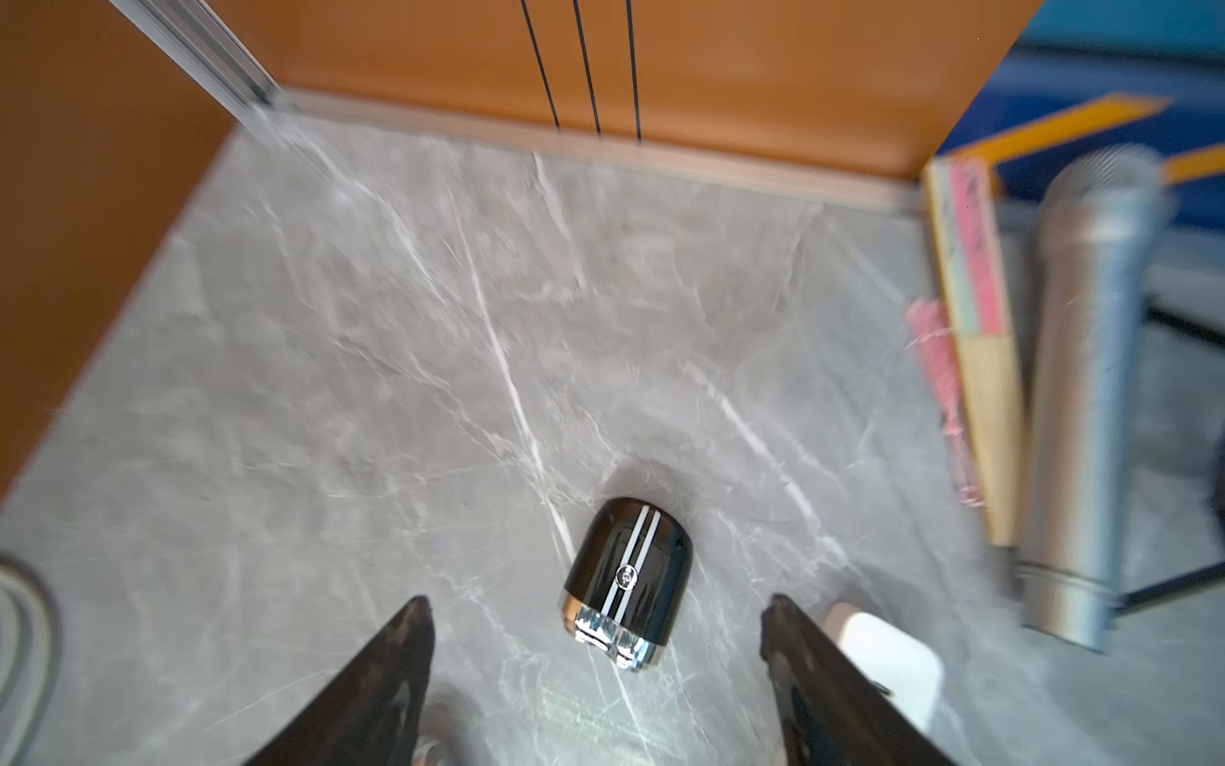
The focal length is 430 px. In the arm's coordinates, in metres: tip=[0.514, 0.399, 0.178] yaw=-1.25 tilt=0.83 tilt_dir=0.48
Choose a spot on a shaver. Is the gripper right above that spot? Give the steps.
Shaver: at (626, 570)
Spot straight below the gripper: (643, 579)
Gap right in the picture: about -0.008 m
Gap up in the picture: about 0.004 m
Picture right, in the arm's axes = (cos(yaw), sin(yaw)) = (cos(-1.25), sin(-1.25)) = (0.315, -0.949)
Picture up, in the arm's axes = (-sin(yaw), cos(yaw)) = (0.949, 0.315)
Move = gap right * picture right + gap up * picture up = -0.008 * (0.315, -0.949) + 0.004 * (0.949, 0.315) = (0.001, 0.009) m
New position = tip + move = (0.514, 0.399) + (0.001, 0.009) = (0.515, 0.408) m
Distance to move = sqrt(0.001^2 + 0.009^2) = 0.009 m
Lined up (within 0.02 m)? 0.009 < 0.02, so yes
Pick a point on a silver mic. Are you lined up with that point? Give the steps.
Silver mic: at (1086, 398)
Spot straight below the gripper: (643, 579)
Gap right in the picture: about 0.210 m
Gap up in the picture: about 0.077 m
Picture right, in the arm's axes = (cos(yaw), sin(yaw)) = (cos(-1.25), sin(-1.25)) = (0.315, -0.949)
Picture up, in the arm's axes = (-sin(yaw), cos(yaw)) = (0.949, 0.315)
Move = gap right * picture right + gap up * picture up = 0.210 * (0.315, -0.949) + 0.077 * (0.949, 0.315) = (0.139, -0.175) m
New position = tip + move = (0.514, 0.399) + (0.139, -0.175) = (0.653, 0.224) m
Distance to move = sqrt(0.139^2 + (-0.175)^2) = 0.223 m
Lined up (within 0.02 m)? 0.223 >= 0.02, so no
